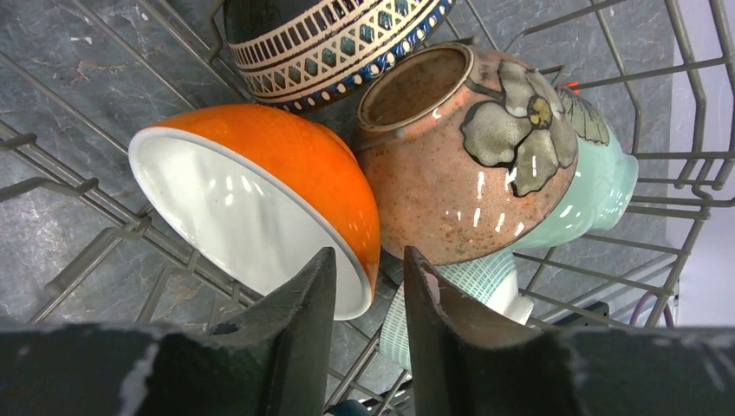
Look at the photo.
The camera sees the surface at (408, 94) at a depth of 17.9 centimetres.
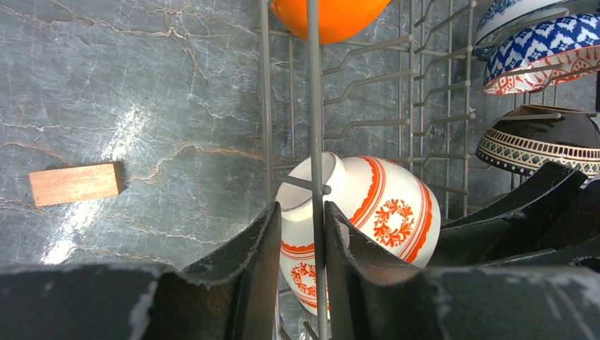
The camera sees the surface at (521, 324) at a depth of 3.1 centimetres.
